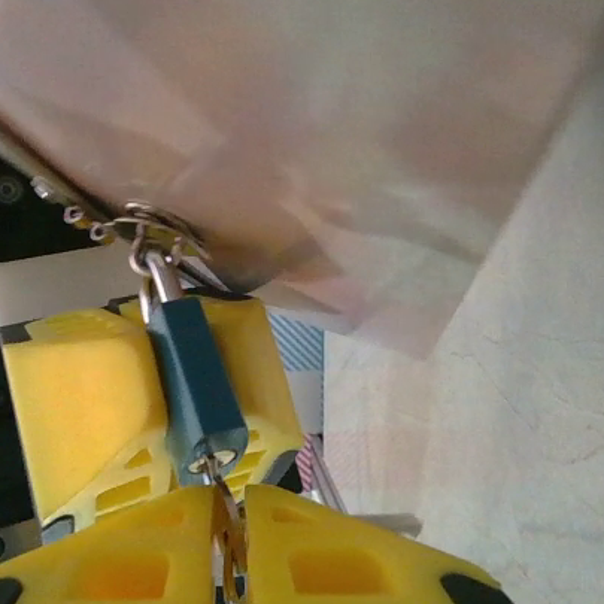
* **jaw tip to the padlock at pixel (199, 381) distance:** 2 cm
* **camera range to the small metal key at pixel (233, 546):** 9 cm
